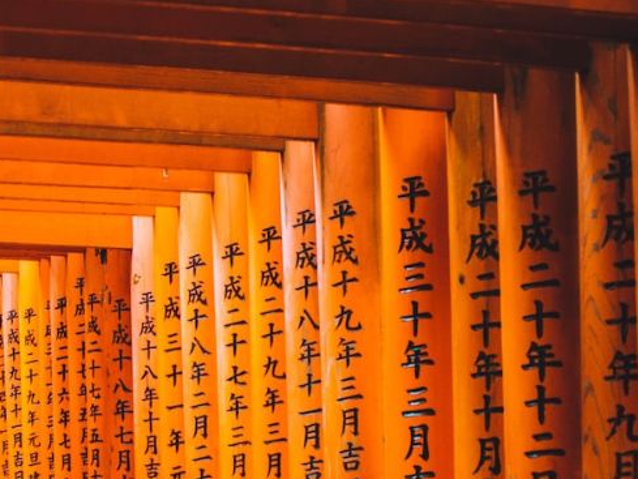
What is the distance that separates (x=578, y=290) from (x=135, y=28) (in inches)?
61.1

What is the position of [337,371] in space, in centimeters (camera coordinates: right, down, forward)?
(7, 49, 591)

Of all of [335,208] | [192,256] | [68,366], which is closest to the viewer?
[335,208]

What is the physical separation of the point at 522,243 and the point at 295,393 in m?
1.60

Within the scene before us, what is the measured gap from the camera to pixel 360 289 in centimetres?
583

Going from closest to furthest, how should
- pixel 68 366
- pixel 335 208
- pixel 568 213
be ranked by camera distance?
pixel 568 213
pixel 335 208
pixel 68 366

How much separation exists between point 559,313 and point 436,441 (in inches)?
30.6

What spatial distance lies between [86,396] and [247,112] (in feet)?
11.3

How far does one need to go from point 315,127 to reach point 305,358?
900mm

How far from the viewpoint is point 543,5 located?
14.4ft

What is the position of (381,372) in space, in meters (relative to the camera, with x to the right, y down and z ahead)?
(0.22, 0.49, 5.83)

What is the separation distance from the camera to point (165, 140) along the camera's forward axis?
629 cm

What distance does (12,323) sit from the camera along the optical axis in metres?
10.8

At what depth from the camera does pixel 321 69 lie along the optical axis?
17.0 ft

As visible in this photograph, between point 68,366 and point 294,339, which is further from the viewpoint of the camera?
point 68,366

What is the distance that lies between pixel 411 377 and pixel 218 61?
1.29m

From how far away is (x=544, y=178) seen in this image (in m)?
5.06

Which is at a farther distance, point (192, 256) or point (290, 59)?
point (192, 256)

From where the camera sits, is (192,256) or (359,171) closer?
(359,171)

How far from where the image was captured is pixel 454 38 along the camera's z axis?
194 inches

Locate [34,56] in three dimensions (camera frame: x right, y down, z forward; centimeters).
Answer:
(-89, -57, 494)

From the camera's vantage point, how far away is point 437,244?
5557 millimetres

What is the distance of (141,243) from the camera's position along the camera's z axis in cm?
845
